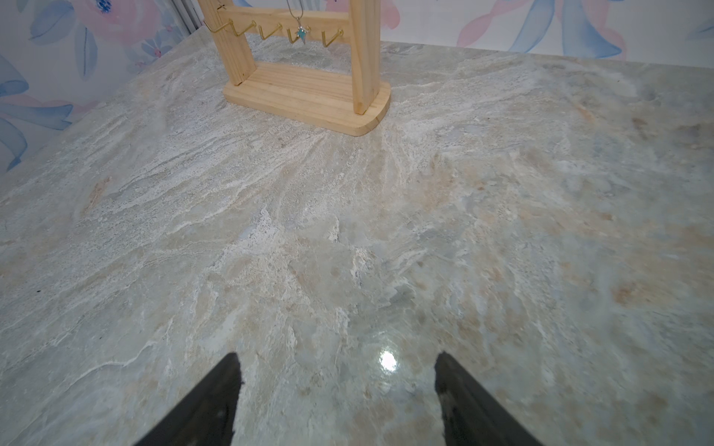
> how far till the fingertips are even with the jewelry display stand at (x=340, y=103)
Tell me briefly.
Estimated 0.288m.
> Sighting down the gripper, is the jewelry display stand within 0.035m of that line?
nope
